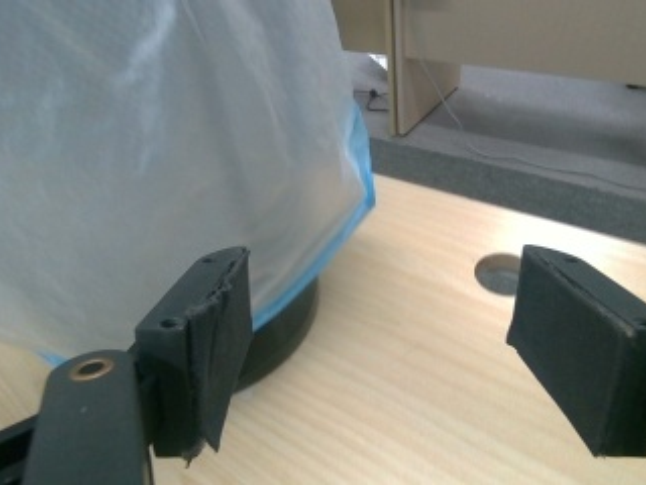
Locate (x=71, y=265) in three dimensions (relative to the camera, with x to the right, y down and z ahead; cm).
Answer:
(-10.8, 1.0, 19.2)

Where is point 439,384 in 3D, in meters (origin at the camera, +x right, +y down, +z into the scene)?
(0.079, 0.096, 0.293)

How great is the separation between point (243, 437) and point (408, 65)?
159.4 centimetres

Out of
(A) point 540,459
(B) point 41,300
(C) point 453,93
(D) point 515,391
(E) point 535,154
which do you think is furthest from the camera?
(C) point 453,93

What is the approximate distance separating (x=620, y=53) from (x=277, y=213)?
4.531 ft

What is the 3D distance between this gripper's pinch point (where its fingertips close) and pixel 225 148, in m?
0.115

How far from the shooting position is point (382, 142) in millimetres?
1773

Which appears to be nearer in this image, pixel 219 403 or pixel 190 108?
pixel 219 403

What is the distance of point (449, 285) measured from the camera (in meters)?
0.356

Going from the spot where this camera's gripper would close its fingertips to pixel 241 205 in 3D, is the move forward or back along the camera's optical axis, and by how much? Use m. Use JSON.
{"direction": "forward", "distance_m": 0.105}

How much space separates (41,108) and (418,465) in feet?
0.850

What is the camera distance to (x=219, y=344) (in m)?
0.079

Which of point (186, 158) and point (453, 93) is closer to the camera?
point (186, 158)

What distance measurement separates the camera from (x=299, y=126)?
220mm

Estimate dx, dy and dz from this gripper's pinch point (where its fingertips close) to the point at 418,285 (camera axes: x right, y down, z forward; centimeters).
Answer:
(6.6, 2.9, 24.9)

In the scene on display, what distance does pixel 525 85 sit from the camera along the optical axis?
6.495 ft

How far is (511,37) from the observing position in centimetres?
131.7

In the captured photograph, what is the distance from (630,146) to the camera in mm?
1531

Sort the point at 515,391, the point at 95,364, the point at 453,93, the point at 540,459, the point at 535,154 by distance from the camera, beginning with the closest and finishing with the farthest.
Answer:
the point at 95,364
the point at 540,459
the point at 515,391
the point at 535,154
the point at 453,93

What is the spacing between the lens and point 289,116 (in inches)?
8.40

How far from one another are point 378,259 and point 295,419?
0.157 m

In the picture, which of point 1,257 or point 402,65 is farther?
point 402,65

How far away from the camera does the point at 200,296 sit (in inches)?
3.08

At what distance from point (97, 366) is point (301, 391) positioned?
0.254m

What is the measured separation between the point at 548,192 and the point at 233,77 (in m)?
1.458

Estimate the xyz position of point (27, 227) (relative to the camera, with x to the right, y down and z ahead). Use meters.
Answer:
(-0.118, -0.006, 0.179)

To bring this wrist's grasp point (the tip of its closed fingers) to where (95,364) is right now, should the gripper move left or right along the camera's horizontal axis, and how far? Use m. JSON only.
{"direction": "left", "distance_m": 0.048}
